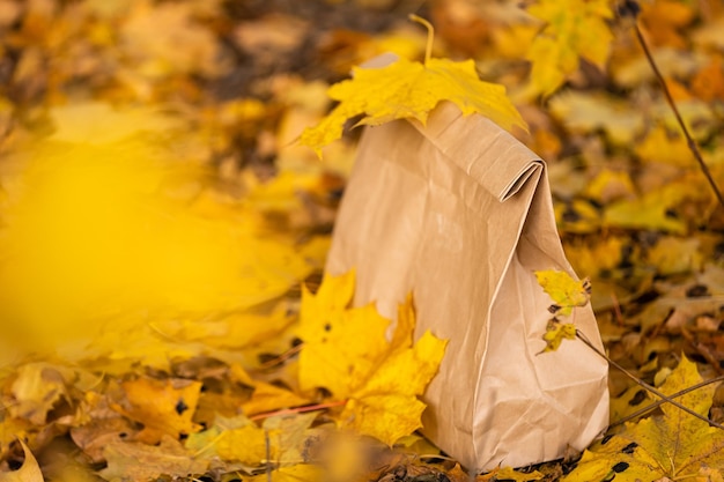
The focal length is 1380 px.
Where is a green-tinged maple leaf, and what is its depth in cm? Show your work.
Pixel: (411, 96)
Endpoints: (302, 133), (503, 87)
Size in pixels = √((503 − 302)² + (133 − 87)²) = 206 px
Real size ≈ 14.1 cm
Depth = focal length × real size / size in pixels = 1380 × 14.1 / 206 = 94.5 cm
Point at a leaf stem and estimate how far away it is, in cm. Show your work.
Pixel: (298, 409)
Endpoints: (249, 417), (346, 401)
Size in pixels = √((346 − 249)² + (417 − 401)²) = 98 px
Real size ≈ 7.1 cm
Depth = focal length × real size / size in pixels = 1380 × 7.1 / 98 = 100.0 cm
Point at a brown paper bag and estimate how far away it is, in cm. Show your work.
Pixel: (472, 286)
Endpoints: (403, 123), (548, 459)
Size in pixels = √((548 − 403)² + (459 − 123)²) = 366 px
Real size ≈ 23.8 cm
Depth = focal length × real size / size in pixels = 1380 × 23.8 / 366 = 89.7 cm
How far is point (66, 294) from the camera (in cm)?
115.2
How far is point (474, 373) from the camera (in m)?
0.880
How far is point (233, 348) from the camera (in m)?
1.095
